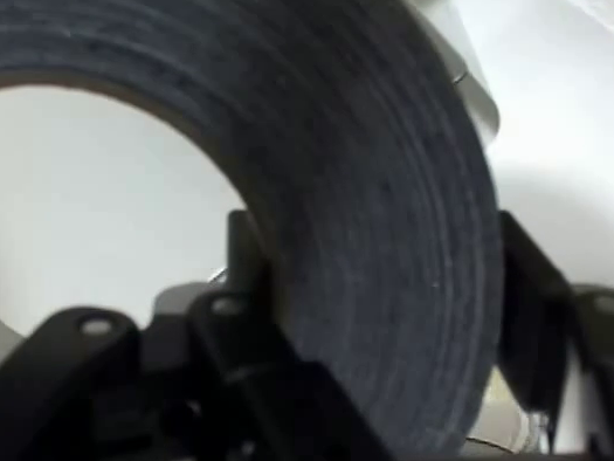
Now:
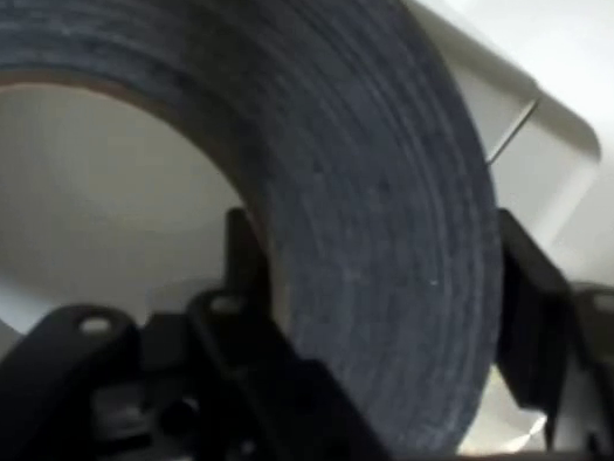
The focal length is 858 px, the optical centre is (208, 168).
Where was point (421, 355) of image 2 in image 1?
moved
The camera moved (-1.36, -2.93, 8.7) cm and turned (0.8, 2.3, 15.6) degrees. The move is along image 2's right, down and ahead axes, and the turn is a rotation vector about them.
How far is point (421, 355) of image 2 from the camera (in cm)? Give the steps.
Match in image 1: it moved, so can't triangulate
Depth by eye ≈ 14.2 cm
